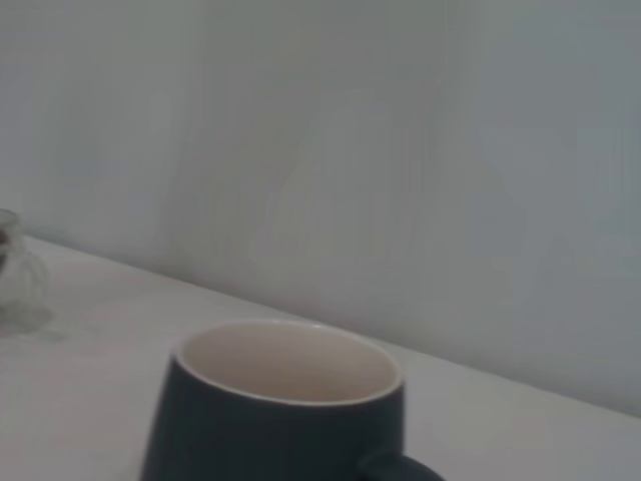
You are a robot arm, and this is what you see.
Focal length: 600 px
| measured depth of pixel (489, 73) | 489 mm |
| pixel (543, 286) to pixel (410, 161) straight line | 152 mm |
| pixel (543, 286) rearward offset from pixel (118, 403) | 101 mm |
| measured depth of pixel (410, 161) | 526 mm |
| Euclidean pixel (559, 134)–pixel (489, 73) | 74 mm |
